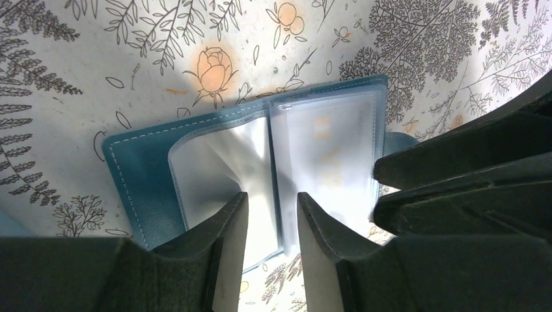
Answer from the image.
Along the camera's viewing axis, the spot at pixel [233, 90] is 131 millimeters out.
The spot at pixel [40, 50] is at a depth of 93 millimeters.
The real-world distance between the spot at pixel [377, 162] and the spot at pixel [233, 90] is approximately 92 millimeters.
